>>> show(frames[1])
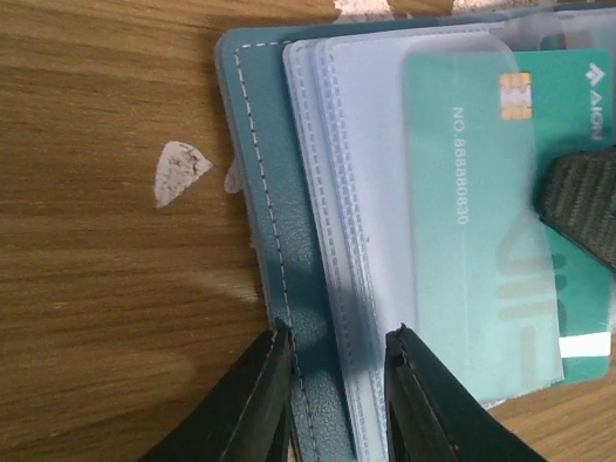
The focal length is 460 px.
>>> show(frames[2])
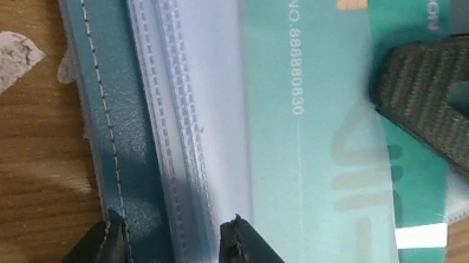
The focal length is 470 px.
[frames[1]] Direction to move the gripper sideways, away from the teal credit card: left.
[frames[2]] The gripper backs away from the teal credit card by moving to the left.
